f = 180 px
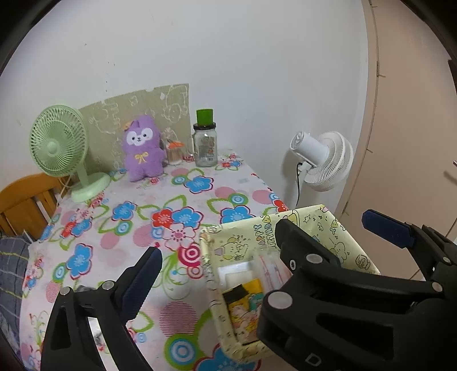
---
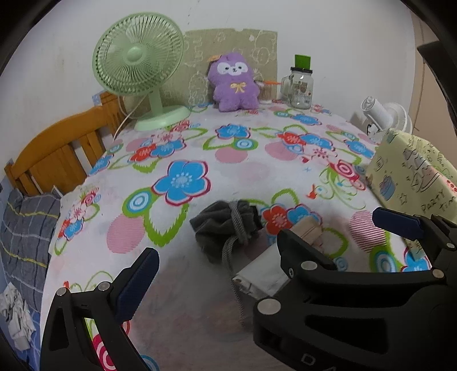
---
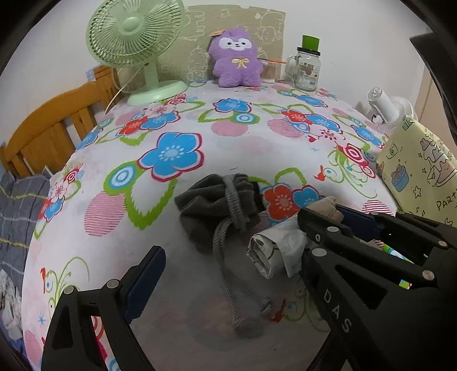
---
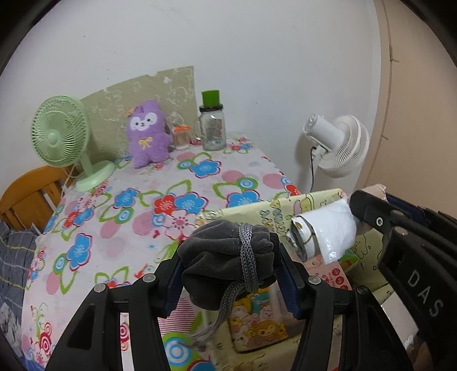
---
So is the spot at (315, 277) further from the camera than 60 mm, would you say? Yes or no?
yes

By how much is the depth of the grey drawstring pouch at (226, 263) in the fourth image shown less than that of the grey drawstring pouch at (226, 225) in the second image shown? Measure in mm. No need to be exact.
52

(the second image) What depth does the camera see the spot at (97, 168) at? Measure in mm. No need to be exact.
295

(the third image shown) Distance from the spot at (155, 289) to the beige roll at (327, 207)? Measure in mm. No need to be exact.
141

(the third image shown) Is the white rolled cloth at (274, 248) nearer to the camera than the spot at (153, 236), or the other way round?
white rolled cloth at (274, 248)

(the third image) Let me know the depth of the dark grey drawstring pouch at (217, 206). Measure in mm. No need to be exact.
111

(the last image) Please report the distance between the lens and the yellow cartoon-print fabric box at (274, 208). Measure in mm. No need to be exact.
196

